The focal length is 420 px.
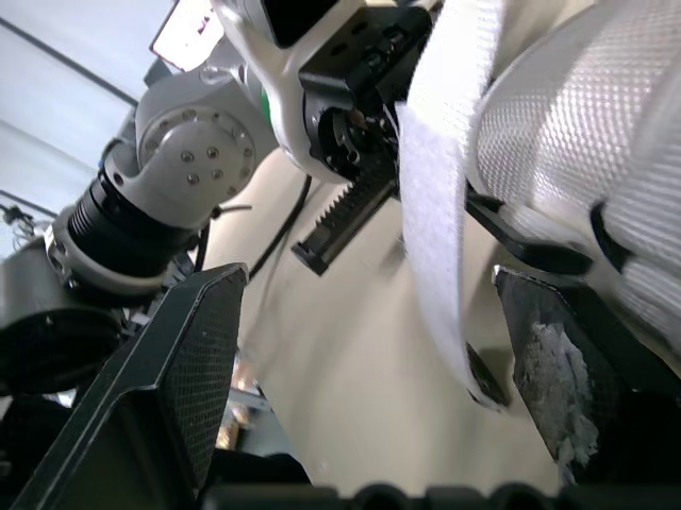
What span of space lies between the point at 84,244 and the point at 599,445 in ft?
0.728

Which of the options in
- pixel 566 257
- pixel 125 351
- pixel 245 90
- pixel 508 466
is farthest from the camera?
pixel 245 90

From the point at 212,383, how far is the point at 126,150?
164 millimetres

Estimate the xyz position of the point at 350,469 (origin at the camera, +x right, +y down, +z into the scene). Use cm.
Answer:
(0.3, 8.8, 17.2)

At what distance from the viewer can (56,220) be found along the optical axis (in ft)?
0.698

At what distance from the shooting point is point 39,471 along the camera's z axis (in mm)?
52

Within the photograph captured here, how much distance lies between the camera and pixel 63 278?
21.0 cm

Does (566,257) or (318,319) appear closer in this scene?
(566,257)

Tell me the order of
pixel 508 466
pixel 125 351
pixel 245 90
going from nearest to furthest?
pixel 125 351 → pixel 508 466 → pixel 245 90

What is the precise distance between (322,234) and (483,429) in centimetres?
8.4

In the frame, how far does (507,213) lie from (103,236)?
0.186 meters

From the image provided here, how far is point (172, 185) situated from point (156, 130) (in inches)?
1.01

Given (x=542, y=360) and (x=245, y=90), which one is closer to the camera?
(x=542, y=360)

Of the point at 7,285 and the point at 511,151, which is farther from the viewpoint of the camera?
the point at 7,285

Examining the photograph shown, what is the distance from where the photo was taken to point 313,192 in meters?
0.318

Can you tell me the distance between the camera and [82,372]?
0.225 metres

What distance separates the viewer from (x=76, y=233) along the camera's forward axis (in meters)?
0.205

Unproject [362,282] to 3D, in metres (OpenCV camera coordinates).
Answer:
(0.011, 0.013, 0.221)

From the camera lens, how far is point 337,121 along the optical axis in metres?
0.145

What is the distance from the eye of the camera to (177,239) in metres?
0.218

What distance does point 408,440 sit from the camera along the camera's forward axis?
0.154m

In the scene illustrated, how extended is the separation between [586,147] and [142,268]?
0.208 metres

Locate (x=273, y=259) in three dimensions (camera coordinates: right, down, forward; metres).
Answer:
(-0.053, 0.002, 0.323)
